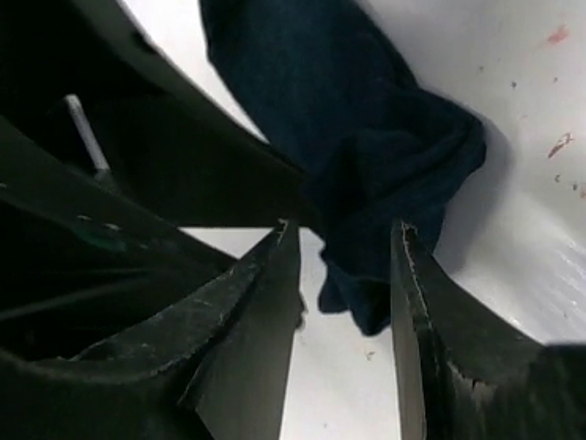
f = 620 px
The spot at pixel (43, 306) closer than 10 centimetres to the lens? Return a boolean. false
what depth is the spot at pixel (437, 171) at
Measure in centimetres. Its depth is about 16.8 centimetres.
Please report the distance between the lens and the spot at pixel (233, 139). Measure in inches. Maybe 7.5 inches.
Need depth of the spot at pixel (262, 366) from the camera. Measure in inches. I'd estimate 4.0 inches.
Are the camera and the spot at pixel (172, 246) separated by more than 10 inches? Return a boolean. false
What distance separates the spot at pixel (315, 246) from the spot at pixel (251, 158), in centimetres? I get 8.7 centimetres.
